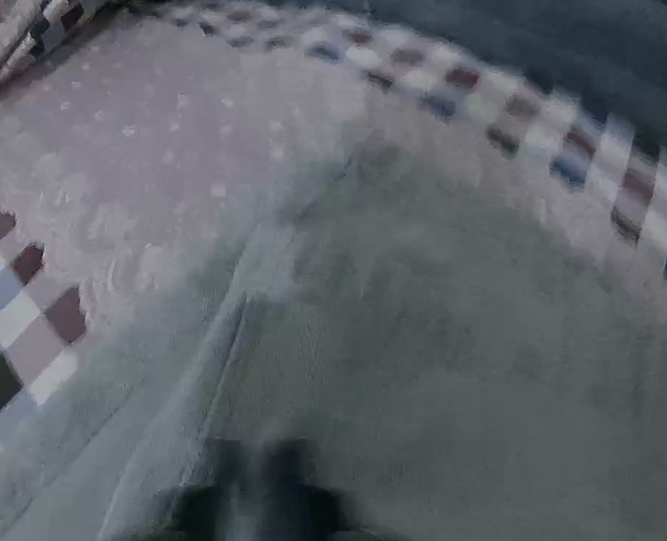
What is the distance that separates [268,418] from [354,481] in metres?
0.044

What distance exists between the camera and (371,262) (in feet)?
0.752

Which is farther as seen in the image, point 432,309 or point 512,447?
point 432,309

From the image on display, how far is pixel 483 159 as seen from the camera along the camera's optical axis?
298 millimetres

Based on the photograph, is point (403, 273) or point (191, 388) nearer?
point (191, 388)

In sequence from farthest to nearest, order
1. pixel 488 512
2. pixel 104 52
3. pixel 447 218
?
pixel 104 52 > pixel 447 218 > pixel 488 512

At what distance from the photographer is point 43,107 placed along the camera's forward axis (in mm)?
323

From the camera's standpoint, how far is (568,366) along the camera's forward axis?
20.1 cm

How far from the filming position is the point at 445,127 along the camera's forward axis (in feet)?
1.048

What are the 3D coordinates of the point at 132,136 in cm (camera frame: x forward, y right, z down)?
(29.2, -14.0, -10.2)

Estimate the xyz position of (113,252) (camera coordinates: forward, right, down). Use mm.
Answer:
(223, -118, -12)

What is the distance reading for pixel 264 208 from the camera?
0.813 feet

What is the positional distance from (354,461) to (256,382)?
5.3 cm

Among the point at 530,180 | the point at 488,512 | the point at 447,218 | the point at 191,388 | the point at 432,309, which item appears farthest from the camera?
the point at 530,180

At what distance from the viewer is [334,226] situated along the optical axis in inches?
9.55

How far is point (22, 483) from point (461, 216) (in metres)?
0.268

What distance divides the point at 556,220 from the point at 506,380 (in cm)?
13.0

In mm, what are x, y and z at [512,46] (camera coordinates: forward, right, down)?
(356, 172, -210)

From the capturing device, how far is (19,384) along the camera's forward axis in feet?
0.563

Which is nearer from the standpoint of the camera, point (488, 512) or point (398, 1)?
point (488, 512)

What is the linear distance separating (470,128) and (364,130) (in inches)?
3.40

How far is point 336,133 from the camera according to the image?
299 millimetres

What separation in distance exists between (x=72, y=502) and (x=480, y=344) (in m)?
0.197
